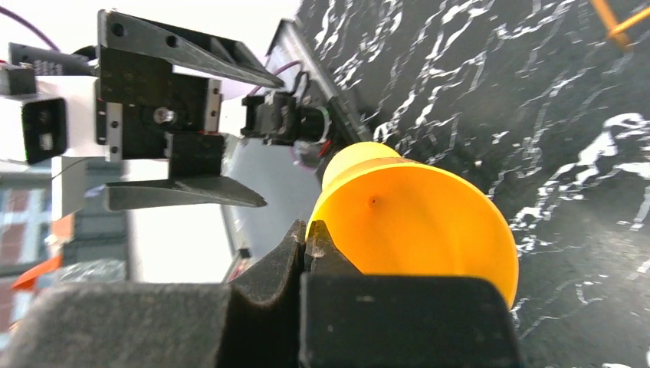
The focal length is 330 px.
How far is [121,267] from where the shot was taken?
6.485 feet

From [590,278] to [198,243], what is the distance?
1.378 m

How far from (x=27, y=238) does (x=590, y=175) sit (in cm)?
307.8

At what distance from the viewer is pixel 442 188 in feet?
0.552

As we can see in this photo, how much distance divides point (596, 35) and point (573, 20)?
0.025m

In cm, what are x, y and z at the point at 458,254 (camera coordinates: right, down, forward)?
(7.1, 3.5, 17.5)

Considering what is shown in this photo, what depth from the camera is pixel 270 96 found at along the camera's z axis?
0.501 metres

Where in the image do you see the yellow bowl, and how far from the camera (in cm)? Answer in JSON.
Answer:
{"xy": [418, 222], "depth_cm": 19.6}

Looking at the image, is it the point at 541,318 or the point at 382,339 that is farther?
the point at 541,318

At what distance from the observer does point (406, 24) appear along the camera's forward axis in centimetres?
44.2

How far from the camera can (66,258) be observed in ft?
6.666

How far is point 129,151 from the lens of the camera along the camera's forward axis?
26.7 centimetres

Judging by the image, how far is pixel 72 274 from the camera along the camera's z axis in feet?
6.247

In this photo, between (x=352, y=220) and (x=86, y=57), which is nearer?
(x=352, y=220)

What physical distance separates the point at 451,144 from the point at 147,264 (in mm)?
2246

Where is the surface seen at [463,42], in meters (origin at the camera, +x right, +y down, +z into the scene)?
(0.156, -0.164, 0.373)

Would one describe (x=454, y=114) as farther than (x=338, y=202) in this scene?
Yes

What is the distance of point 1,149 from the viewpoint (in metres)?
0.203
